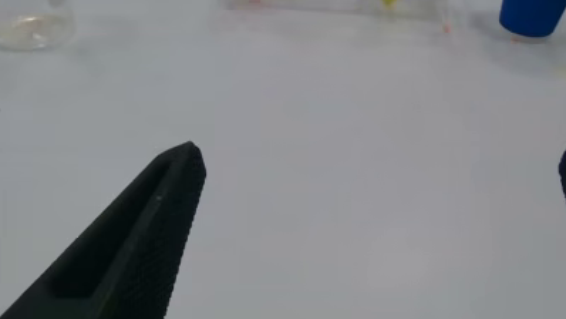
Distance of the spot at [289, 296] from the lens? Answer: 0.253 m.
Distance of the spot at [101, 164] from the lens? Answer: 0.337 m.
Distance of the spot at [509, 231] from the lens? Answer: 0.279 m.
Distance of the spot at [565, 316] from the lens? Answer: 0.234 m.
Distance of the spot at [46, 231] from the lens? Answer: 0.294 m.
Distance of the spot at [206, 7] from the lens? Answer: 0.521 m.
